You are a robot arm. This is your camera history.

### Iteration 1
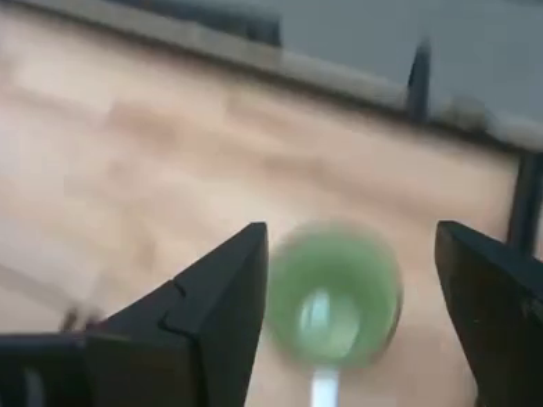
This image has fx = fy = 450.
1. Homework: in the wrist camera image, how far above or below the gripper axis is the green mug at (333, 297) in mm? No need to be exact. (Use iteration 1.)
down 180 mm

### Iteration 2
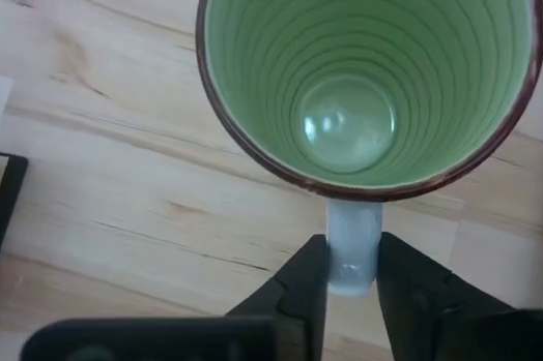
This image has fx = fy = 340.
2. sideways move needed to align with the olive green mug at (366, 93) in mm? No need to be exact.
right 12 mm
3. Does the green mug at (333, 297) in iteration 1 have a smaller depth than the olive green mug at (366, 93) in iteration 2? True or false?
false
